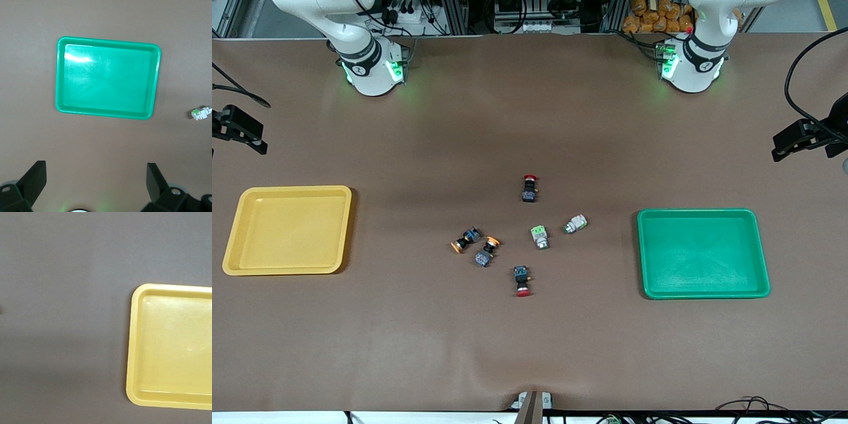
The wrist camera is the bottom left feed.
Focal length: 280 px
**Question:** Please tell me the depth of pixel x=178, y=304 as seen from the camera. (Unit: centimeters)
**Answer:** 61.1

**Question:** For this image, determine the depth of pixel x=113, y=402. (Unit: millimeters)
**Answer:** 629

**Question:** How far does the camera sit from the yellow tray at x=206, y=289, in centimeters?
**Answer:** 58.9

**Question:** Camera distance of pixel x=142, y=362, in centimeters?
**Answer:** 62.2

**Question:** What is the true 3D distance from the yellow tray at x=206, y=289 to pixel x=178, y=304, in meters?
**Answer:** 0.065

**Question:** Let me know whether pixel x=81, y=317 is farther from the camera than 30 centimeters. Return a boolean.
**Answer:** True

